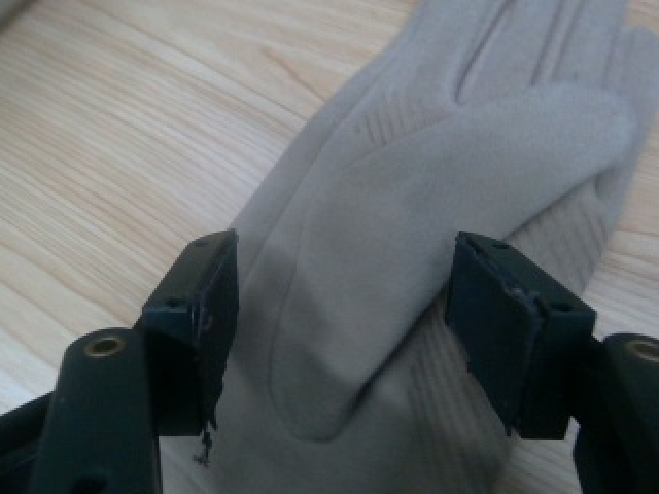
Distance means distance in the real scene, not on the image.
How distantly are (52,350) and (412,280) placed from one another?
0.09m

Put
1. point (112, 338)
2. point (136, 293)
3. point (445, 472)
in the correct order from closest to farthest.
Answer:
point (112, 338) < point (445, 472) < point (136, 293)

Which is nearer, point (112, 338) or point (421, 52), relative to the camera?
point (112, 338)

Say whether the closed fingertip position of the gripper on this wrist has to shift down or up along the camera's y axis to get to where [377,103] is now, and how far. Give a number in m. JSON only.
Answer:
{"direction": "up", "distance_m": 0.046}

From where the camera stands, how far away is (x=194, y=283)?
72 mm

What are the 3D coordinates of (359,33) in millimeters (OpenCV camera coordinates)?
(10, -73, 154)

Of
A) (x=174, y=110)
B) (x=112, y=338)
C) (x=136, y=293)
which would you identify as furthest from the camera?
(x=174, y=110)

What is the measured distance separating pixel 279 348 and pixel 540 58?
105 millimetres

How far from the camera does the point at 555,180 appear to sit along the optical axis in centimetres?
10.2

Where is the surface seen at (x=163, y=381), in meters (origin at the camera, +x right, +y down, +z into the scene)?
(-0.025, 0.020, 0.066)

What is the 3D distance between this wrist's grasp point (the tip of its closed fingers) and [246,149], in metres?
0.05

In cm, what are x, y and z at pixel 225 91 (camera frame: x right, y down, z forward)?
(-3.4, -5.1, 14.6)

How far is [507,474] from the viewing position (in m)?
0.09

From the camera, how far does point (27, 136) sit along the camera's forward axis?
5.57 inches

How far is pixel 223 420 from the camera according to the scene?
9.1cm

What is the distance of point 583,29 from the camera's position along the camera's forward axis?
133 millimetres

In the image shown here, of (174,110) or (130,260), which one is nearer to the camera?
(130,260)

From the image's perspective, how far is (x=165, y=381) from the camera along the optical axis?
6.6 cm

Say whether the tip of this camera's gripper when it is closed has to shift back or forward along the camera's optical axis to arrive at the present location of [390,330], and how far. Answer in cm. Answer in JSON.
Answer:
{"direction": "back", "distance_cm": 2.0}

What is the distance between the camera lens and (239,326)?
0.320 ft

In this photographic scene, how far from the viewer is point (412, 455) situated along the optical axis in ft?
0.28

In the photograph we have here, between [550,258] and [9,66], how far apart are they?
0.19m

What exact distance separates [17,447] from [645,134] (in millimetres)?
159

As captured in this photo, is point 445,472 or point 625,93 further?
point 625,93

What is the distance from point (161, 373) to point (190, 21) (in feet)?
0.46

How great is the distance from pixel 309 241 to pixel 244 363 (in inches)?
1.19

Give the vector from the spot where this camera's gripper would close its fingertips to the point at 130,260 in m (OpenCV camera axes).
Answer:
(-0.057, -0.003, 0.010)
